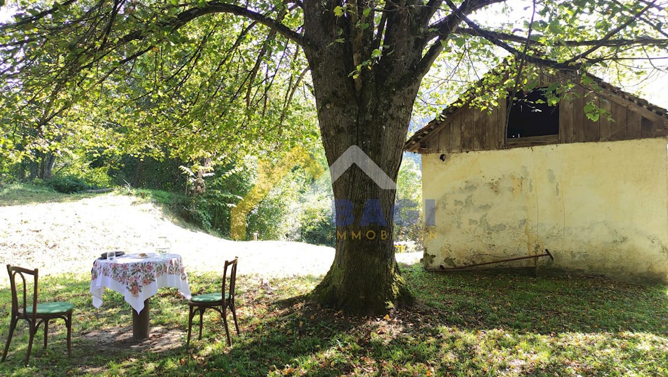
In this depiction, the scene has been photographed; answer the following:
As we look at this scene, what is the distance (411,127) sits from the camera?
1192 cm

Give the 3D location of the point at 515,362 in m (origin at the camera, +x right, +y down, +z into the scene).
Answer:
(1.95, 1.87, 4.18)

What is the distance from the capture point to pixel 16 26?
4.12m

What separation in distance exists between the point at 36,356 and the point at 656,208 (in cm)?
1128

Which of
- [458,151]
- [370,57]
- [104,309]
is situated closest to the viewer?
[370,57]

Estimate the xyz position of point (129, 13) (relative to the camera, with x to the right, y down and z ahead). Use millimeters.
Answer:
(-2367, -2024, 4536)

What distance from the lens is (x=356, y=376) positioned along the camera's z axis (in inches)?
152

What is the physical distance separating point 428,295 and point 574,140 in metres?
5.34

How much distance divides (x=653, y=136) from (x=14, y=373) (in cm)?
1152

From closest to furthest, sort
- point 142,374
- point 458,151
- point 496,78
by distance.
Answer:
1. point 142,374
2. point 496,78
3. point 458,151

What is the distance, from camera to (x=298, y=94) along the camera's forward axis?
1149 centimetres

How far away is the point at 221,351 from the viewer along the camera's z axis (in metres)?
4.48

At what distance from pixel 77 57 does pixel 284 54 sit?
14.1 ft

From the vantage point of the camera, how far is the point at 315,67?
18.0 feet

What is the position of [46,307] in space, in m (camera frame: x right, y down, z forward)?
(-3.22, 1.33, 4.35)

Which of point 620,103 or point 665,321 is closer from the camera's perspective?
point 665,321

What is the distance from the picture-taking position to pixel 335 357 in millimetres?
4238

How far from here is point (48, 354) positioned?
171 inches

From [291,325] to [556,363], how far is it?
10.2 feet

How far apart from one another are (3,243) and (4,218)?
1747 mm

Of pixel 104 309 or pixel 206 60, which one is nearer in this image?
pixel 104 309

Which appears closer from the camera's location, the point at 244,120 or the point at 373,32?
the point at 373,32

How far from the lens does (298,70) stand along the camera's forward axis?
9.07 meters
